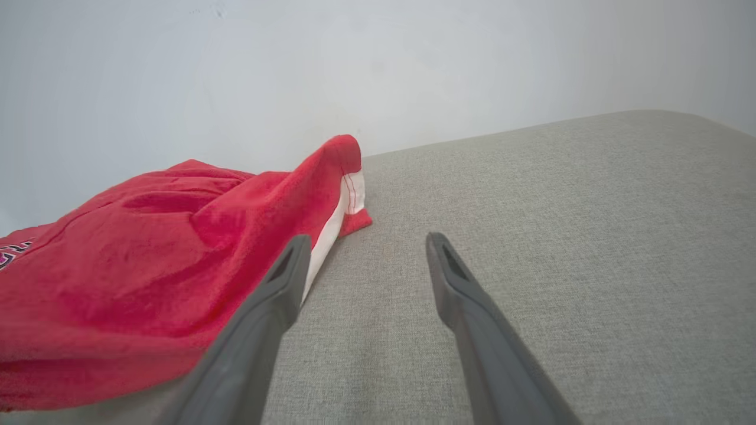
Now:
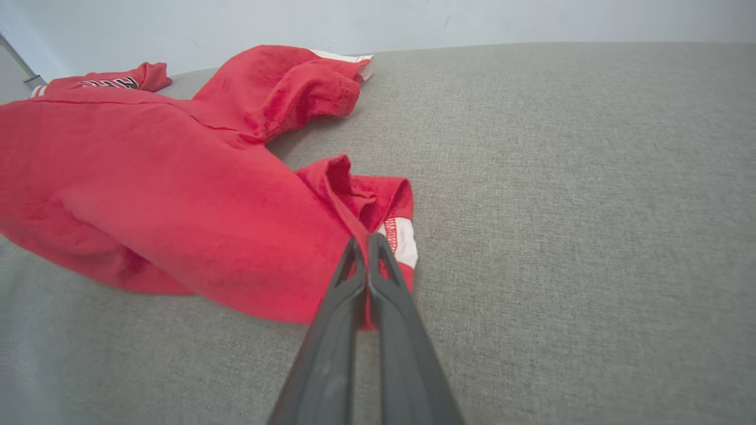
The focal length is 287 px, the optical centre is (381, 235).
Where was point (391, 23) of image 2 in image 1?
[311, 138]
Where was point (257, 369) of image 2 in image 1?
out of view
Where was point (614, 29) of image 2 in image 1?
[497, 117]
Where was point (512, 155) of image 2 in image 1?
[397, 289]
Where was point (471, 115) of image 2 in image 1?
[364, 247]
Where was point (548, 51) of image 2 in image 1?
[434, 160]
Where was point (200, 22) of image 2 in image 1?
[133, 156]
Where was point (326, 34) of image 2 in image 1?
[254, 153]
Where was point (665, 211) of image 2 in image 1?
[528, 334]
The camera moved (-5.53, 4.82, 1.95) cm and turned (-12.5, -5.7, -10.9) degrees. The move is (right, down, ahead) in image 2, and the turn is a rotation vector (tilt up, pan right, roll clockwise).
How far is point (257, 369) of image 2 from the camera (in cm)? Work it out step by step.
In image 1: out of view, so can't triangulate
Estimated depth ≈ 13.2 cm
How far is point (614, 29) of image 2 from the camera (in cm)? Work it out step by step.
In image 1: (497, 117)
Lens distortion: too large to triangulate
Estimated depth ≈ 42.9 cm
